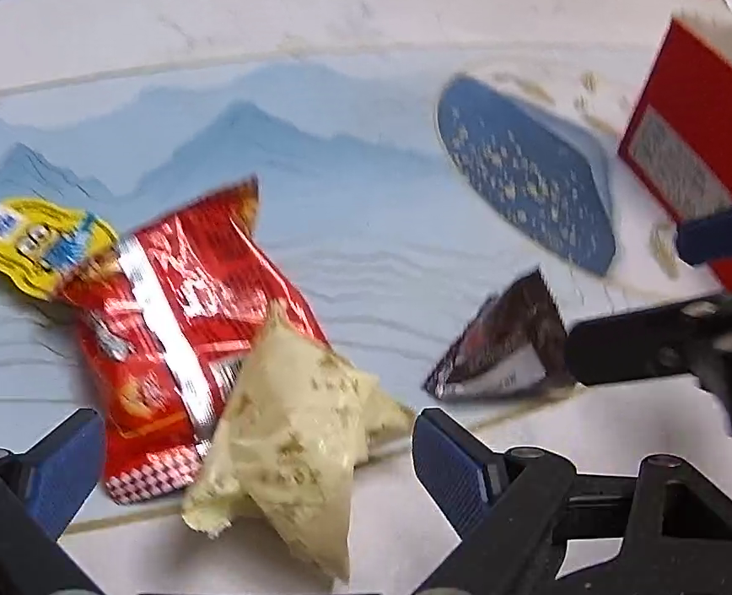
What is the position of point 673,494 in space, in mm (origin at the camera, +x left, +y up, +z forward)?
(-50, -31, 89)

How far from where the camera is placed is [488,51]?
1.547ft

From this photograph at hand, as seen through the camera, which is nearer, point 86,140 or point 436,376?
point 436,376

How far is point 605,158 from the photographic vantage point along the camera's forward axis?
402 mm

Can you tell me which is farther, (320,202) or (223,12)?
(223,12)

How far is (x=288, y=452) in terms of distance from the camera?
0.594ft

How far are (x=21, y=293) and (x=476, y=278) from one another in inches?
8.40

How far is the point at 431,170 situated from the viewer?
35.6cm

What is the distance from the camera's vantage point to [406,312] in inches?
11.21

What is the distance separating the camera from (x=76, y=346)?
23.9 centimetres

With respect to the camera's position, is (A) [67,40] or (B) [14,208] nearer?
(B) [14,208]

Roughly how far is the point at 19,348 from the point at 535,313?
8.18 inches

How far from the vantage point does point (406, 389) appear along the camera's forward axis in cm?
25.9

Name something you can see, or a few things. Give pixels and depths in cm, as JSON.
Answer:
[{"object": "dark sachet", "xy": [498, 353], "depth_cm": 24.5}, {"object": "table", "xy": [183, 28], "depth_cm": 42.0}, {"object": "round-lidded cup", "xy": [31, 243], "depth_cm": 25.4}, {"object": "long wrapper", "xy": [183, 315], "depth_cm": 22.0}, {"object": "pale packet", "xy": [292, 450], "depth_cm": 18.1}, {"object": "box", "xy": [713, 146], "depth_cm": 32.7}]

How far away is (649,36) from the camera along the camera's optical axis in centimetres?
58.4

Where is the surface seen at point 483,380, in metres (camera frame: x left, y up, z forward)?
(-0.048, -0.033, 0.251)

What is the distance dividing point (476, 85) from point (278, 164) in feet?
0.585

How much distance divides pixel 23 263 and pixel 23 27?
265 mm
